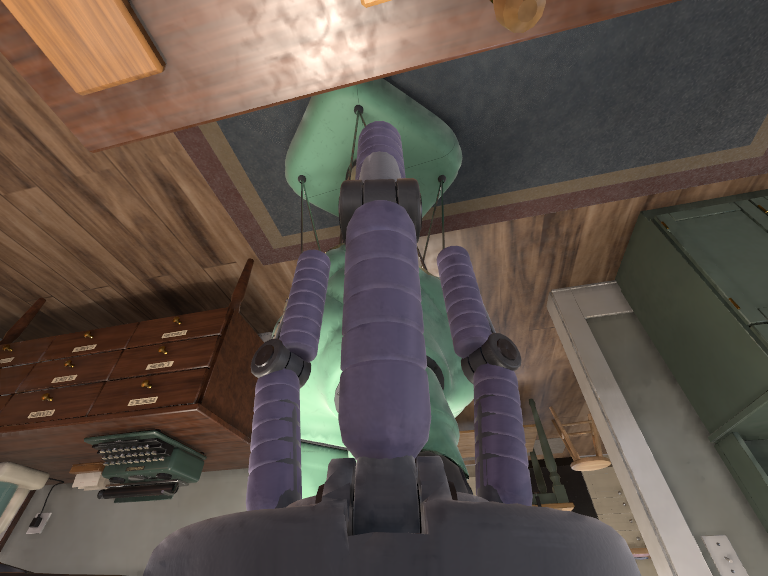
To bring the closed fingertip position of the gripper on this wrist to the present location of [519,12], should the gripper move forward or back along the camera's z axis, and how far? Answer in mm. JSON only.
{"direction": "forward", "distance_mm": 51}

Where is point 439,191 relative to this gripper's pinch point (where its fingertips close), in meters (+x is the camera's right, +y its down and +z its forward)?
(0.179, -0.294, 0.997)

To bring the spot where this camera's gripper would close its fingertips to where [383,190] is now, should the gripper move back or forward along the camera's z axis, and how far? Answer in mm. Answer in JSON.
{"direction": "back", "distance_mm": 63}

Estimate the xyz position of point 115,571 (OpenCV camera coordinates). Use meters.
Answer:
(-1.130, 1.193, 1.476)

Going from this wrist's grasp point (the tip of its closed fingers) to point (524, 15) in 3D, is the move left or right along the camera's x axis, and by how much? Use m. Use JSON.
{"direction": "right", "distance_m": 0.074}

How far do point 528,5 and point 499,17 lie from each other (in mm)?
19

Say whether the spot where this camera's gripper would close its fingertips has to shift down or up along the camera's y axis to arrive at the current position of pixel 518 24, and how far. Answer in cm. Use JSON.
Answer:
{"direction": "up", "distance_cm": 12.4}

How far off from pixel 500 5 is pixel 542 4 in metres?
0.022

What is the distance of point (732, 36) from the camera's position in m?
1.045

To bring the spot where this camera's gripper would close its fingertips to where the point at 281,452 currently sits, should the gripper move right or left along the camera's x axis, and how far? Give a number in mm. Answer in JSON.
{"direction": "left", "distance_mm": 27}

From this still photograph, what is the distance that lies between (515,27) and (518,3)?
11 millimetres

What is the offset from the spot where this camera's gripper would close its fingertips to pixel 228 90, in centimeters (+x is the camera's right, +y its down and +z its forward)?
(-19.4, -23.1, 30.7)

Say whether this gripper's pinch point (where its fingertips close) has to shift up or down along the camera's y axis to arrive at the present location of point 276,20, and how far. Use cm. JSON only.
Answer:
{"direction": "up", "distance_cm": 27.9}

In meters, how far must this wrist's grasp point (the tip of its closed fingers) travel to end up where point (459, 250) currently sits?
0.034

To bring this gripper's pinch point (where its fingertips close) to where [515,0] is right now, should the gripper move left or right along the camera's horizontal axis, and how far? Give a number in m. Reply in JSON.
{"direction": "right", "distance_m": 0.068}

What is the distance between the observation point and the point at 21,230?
1.552 meters

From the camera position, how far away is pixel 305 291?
0.131 metres

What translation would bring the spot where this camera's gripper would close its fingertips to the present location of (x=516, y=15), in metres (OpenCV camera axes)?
(0.070, -0.126, 0.052)

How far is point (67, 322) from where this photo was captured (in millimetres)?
2051

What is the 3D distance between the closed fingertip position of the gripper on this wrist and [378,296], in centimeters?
7.9
